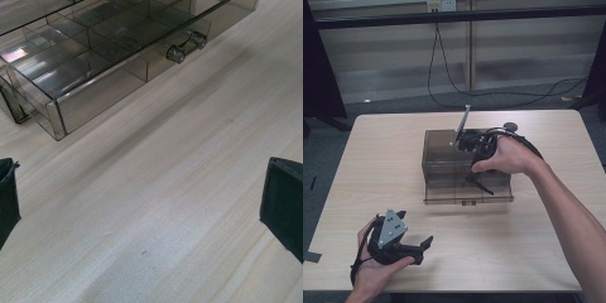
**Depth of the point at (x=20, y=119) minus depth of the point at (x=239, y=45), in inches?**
-3.0 in

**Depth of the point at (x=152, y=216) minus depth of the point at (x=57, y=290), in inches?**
1.2 in

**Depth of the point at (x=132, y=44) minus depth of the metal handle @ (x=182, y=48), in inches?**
2.7 in

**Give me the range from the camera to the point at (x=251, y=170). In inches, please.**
7.5 in

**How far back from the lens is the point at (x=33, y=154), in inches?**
7.7 in

